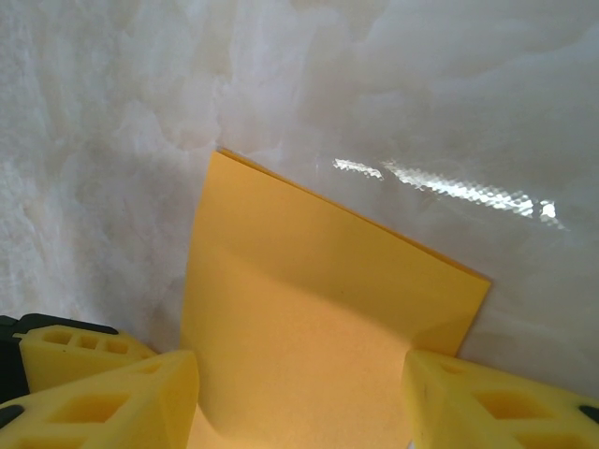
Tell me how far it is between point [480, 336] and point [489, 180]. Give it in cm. about 3.5 cm
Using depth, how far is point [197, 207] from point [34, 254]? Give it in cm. about 19.9 cm
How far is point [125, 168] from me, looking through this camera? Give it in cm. about 17.0 cm
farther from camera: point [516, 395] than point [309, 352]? no
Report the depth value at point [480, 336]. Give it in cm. about 8.3 cm
